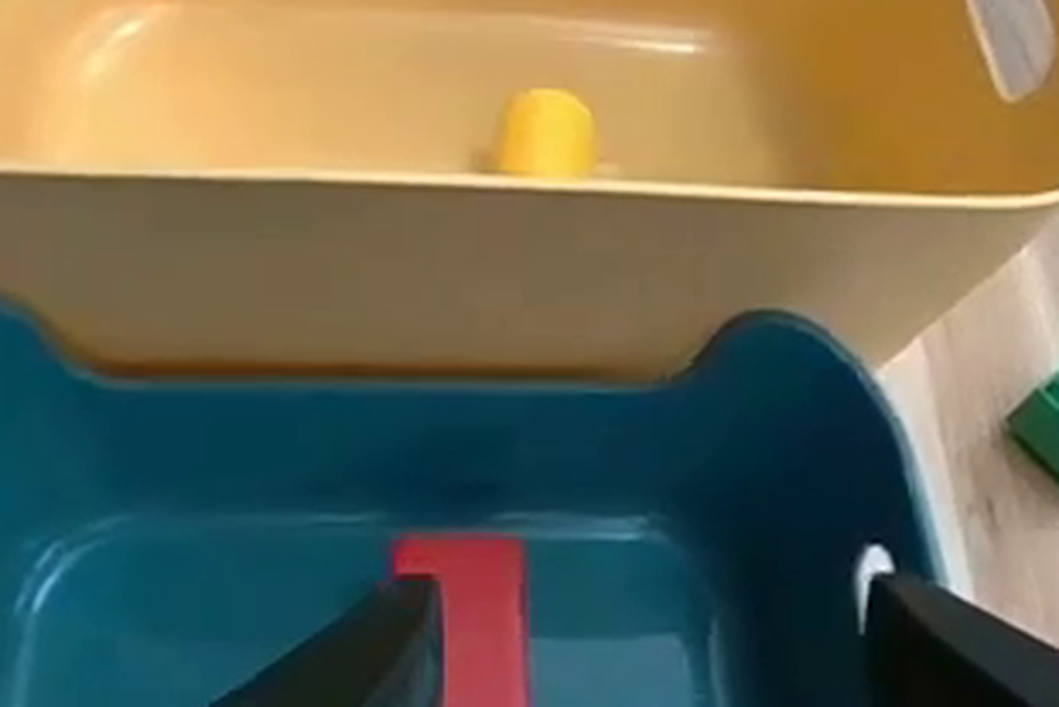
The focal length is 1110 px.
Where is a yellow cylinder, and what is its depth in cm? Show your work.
Position in the image: (548, 128)
Edge pixels: (500, 133), (596, 133)
Size in the image = 596 − 500 = 96 px
Real size ≈ 2.7 cm
Distance from the camera = focal length × real size / size in the image = 1110 × 2.7 / 96 = 31.2 cm
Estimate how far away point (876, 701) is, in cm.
10.2
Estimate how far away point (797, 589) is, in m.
0.256
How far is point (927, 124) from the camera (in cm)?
30.1
